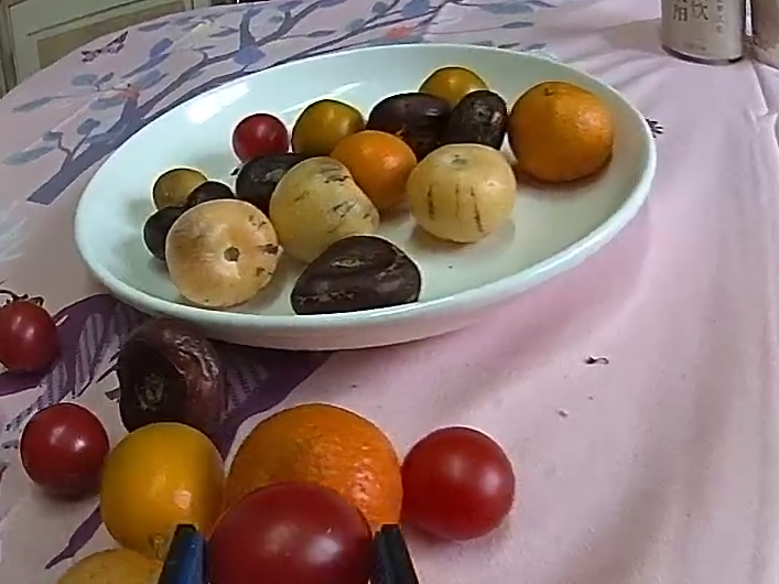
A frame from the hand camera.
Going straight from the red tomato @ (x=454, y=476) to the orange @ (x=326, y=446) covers 3.3 centimetres.
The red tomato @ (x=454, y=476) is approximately 2.9 centimetres in width.
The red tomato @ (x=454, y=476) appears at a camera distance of 16.5 centimetres.
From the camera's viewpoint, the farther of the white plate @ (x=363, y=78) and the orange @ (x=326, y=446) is the white plate.
